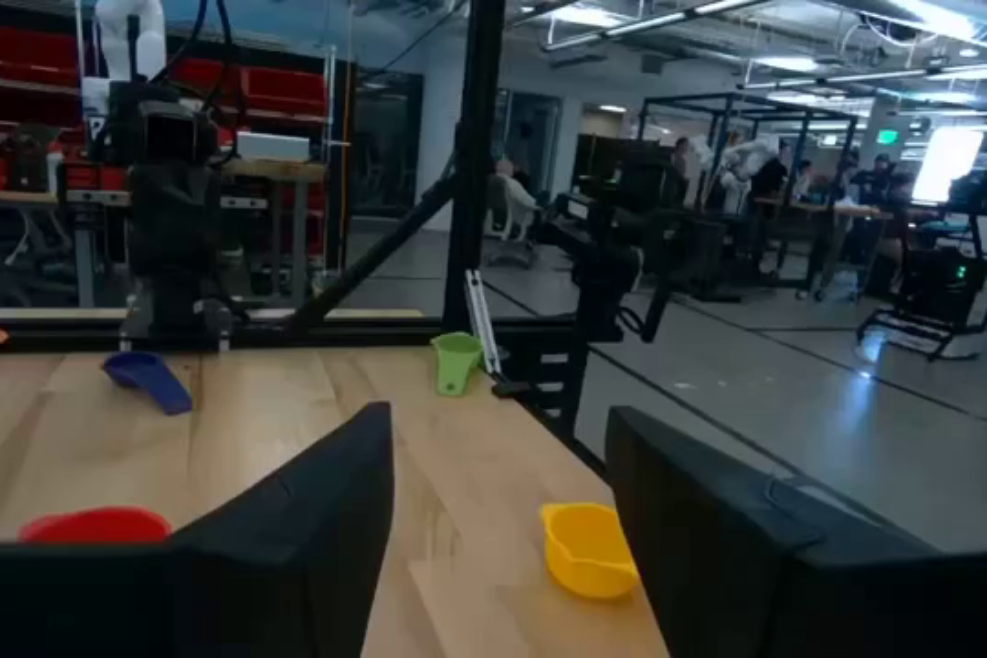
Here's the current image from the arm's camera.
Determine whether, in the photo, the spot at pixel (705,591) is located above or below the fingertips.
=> Below
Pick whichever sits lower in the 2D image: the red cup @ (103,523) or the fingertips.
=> The red cup @ (103,523)
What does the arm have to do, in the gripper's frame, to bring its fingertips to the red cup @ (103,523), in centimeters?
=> Left: 21.3 cm, then down: 15.9 cm, then forward: 17.9 cm
